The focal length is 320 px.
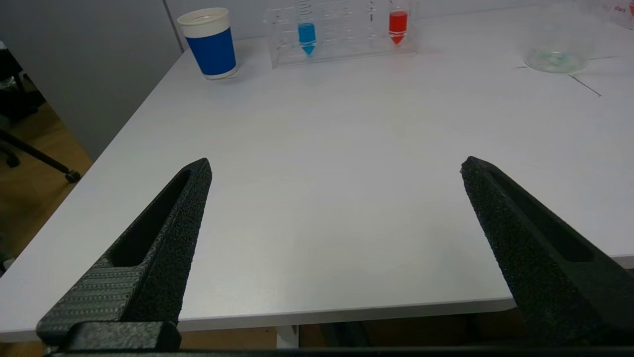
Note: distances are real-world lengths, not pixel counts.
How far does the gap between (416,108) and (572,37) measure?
10.02 inches

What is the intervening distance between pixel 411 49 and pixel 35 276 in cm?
55.1

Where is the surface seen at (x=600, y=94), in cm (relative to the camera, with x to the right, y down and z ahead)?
(33.3, -9.4, 36.9)

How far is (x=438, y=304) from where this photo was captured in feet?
0.699

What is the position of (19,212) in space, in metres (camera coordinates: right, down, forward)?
(-1.443, 0.178, 1.550)

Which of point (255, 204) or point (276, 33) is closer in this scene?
point (255, 204)

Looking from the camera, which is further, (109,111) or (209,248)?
(109,111)

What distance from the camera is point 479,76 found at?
434mm

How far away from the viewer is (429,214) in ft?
0.878

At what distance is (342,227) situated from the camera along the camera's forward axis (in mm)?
269

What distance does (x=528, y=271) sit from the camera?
8.3cm

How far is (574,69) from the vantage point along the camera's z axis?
1.351ft

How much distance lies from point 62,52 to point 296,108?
705 millimetres

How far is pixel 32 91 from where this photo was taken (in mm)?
2213

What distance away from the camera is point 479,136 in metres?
0.336

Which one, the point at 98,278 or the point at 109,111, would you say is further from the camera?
the point at 109,111

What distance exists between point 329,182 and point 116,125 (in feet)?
2.893

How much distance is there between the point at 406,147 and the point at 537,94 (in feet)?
0.628

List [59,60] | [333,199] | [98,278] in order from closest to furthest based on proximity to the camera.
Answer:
[98,278]
[333,199]
[59,60]

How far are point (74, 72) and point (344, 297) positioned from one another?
0.925 m

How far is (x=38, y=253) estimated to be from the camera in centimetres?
28.8

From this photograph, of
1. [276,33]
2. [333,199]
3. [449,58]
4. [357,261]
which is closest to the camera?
[357,261]

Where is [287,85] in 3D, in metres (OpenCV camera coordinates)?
(-0.040, -0.136, 0.479)
